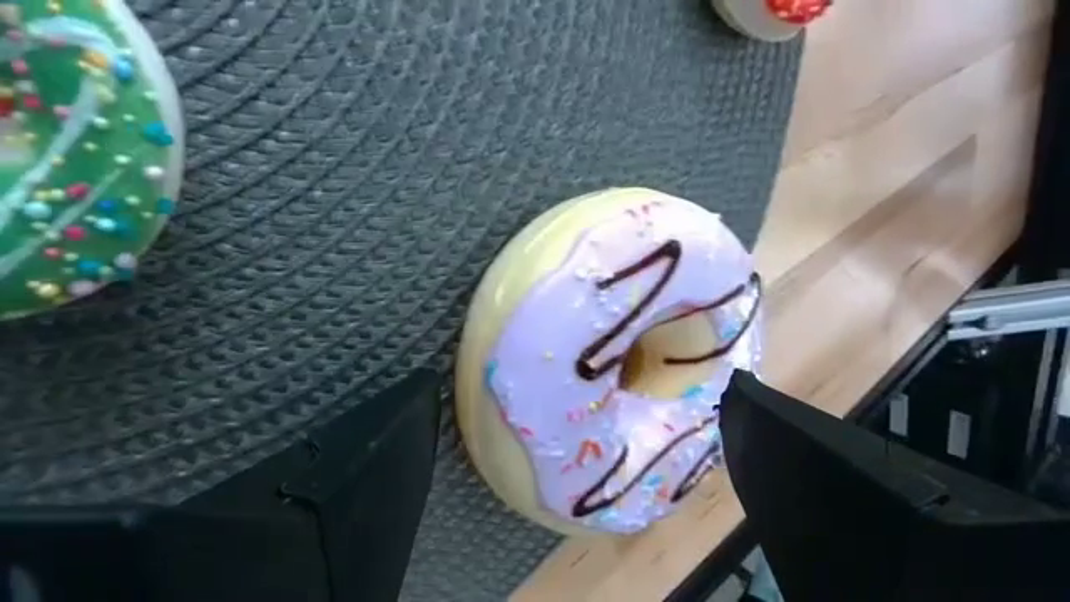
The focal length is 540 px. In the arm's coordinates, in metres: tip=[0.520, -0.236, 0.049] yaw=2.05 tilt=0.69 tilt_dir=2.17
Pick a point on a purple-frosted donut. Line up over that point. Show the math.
Purple-frosted donut: at (617, 358)
Spot straight below the gripper: (578, 395)
Error right in the image ~ 0.009 m
Error up in the image ~ 0.007 m
Image right, in the arm's axes = (cos(yaw), sin(yaw)) = (cos(2.05), sin(2.05)) = (-0.461, 0.887)
Image up, in the arm's axes = (-sin(yaw), cos(yaw)) = (-0.887, -0.461)
Move = error right * image right + error up * image up = 0.009 * (-0.461, 0.887) + 0.007 * (-0.887, -0.461) = (-0.010, 0.005) m
Goal = tip + move = (0.520, -0.236) + (-0.010, 0.005) = (0.510, -0.231) m
Distance to move = sqrt((-0.010)**2 + 0.005**2) = 0.011 m
Lined up before the move (within 0.02 m)? 0.011 < 0.02, so yes
